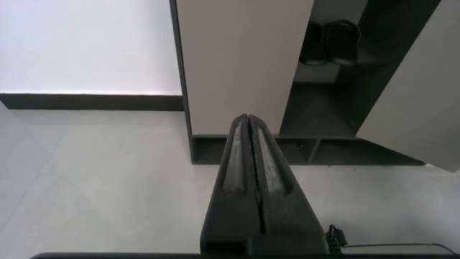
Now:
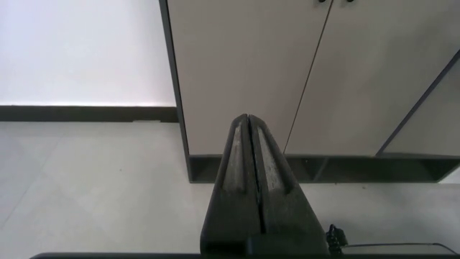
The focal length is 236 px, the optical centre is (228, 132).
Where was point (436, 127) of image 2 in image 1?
[416, 108]
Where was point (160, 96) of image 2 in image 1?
[166, 85]
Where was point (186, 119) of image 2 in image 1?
[191, 100]
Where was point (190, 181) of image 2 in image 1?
[193, 162]
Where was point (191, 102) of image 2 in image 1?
[196, 84]
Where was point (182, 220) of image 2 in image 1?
[186, 196]
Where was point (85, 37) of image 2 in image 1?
[98, 29]
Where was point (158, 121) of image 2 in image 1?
[164, 109]
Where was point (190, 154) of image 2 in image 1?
[193, 134]
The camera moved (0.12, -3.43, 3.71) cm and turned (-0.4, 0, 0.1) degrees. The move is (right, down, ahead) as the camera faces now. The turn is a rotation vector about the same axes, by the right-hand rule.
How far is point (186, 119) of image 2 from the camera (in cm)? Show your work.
Match in image 1: (191, 100)
Lens distortion: small
Without the rotation = (191, 100) rotated by (0.4, 0, -0.1) degrees = (191, 98)
Shift in y = 98 − 119 = -21 px
Pixels from centre = 98 − 132 = -34 px
Depth = (focal length × move down − pixels from centre × move ahead) / shift = (236 × (-3.43) − (-34) × 3.71) / (-21) = (-809.48 − (-126.14)) / (-21) = -683.34 / (-21) = 32.5 cm
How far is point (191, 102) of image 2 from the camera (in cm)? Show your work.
Match in image 1: (196, 84)
Lens distortion: small
Without the rotation = (196, 84) rotated by (0.4, 0, -0.1) degrees = (196, 82)
Shift in y = 82 − 102 = -20 px
Pixels from centre = 82 − 132 = -50 px
Depth = (focal length × move down − pixels from centre × move ahead) / shift = (236 × (-3.43) − (-50) × 3.71) / (-20) = (-809.48 − (-185.5)) / (-20) = -623.98 / (-20) = 31.2 cm
